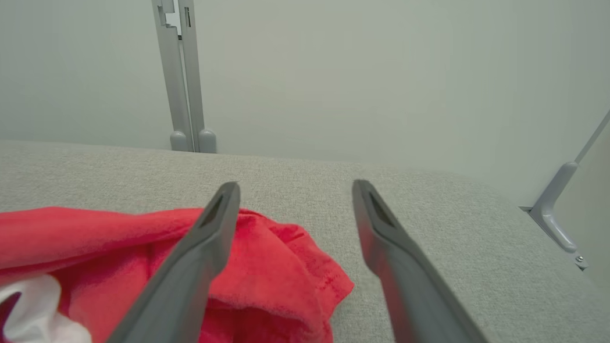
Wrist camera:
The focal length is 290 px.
**Of the two, the point at [261, 50] and the point at [235, 167], which one is farther back?**
Farther: the point at [261, 50]

**The point at [318, 163] — depth? Round it.**
Close to 38 cm.

**I want to know how far the point at [24, 90] is from the camera. Round it.**
The point at [24, 90] sits about 58 cm away.

